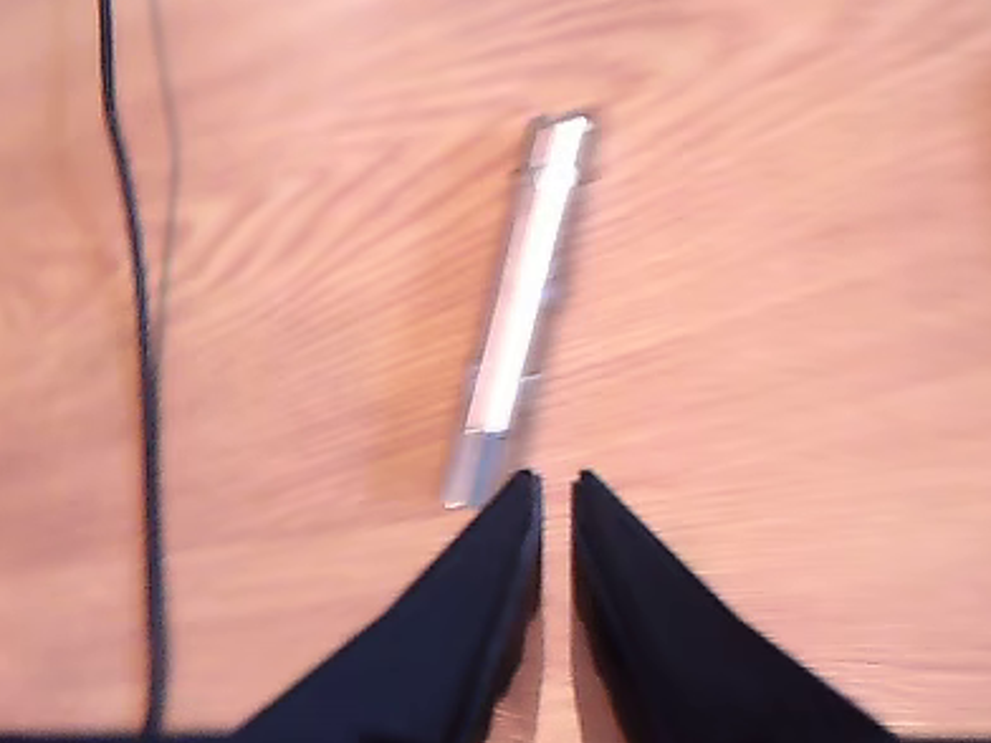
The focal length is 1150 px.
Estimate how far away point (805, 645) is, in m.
0.272
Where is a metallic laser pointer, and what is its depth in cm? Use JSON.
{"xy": [506, 370], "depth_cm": 31.0}
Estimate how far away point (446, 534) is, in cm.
32.8
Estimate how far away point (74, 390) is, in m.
0.418
